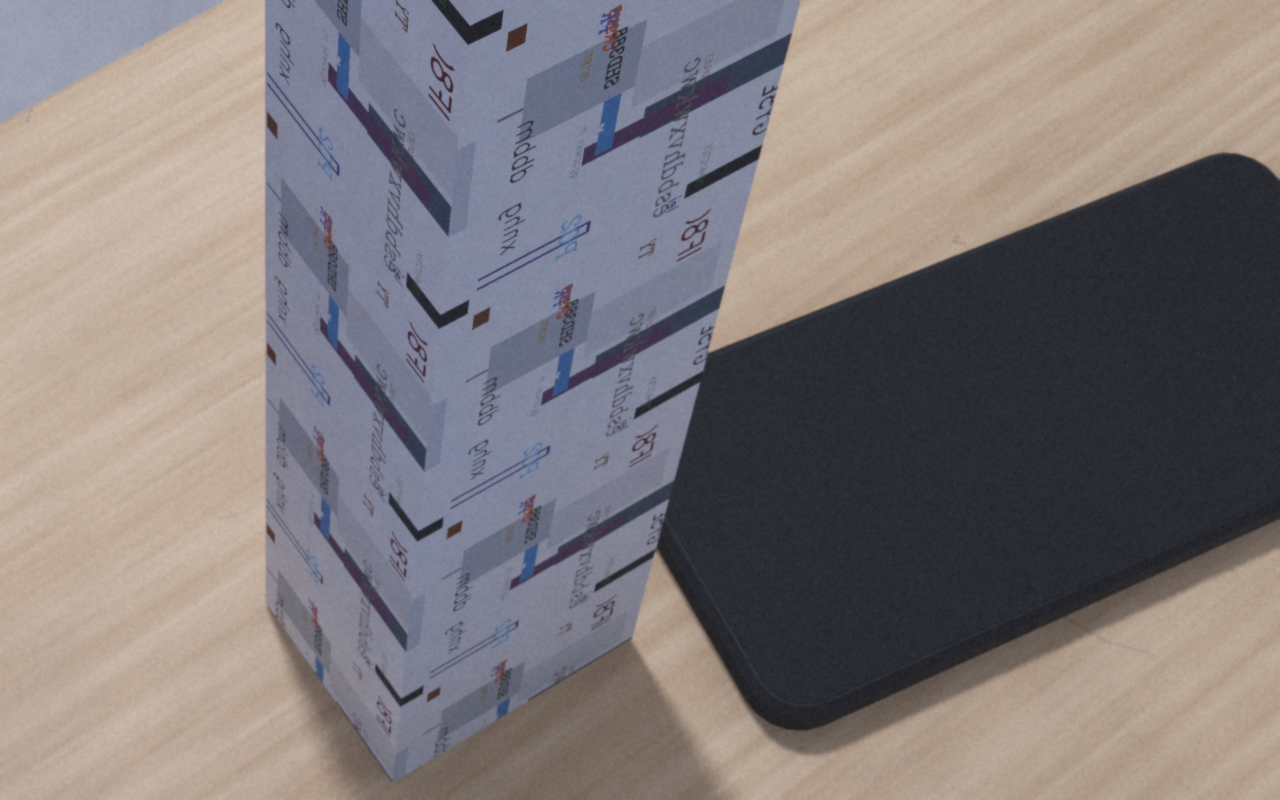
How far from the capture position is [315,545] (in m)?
0.422

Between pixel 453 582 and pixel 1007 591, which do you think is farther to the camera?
pixel 1007 591

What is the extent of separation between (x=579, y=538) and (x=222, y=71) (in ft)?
0.503

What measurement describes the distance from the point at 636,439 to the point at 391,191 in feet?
0.288

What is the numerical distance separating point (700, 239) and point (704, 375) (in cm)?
13.4

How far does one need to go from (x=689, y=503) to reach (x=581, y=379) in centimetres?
11.1

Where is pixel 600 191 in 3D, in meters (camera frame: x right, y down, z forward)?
(-0.005, -0.025, 0.328)

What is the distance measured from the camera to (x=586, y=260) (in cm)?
34.1

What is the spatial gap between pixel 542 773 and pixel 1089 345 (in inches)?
5.21

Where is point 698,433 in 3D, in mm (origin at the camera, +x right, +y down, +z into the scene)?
(10, 6, 484)

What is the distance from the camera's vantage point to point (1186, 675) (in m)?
0.480

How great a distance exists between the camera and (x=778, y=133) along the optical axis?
531 mm

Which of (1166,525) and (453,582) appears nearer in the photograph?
(453,582)

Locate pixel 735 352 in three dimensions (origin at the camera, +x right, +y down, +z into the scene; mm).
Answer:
(17, -9, 494)

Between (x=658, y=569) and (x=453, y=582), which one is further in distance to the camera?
(x=658, y=569)

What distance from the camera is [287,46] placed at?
0.328 metres

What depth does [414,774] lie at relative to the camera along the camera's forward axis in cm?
45.3

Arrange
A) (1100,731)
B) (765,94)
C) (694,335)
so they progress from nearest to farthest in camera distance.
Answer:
(765,94), (694,335), (1100,731)

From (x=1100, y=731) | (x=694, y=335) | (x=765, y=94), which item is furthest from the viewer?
(x=1100, y=731)

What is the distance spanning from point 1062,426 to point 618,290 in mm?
162

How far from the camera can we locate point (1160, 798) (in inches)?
18.39

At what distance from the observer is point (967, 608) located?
0.472m

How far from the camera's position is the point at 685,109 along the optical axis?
325 millimetres
